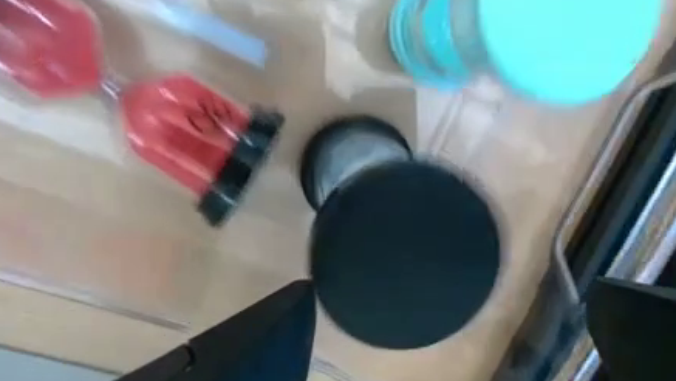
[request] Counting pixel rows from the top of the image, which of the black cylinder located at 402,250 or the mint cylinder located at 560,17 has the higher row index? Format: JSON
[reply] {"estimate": "the black cylinder"}
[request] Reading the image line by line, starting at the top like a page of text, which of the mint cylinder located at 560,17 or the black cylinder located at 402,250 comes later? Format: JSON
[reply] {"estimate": "the black cylinder"}
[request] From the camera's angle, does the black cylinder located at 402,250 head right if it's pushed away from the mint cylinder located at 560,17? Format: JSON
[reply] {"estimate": "no"}
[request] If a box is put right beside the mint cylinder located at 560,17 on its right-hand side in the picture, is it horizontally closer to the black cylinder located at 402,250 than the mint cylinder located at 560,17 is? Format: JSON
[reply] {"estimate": "no"}
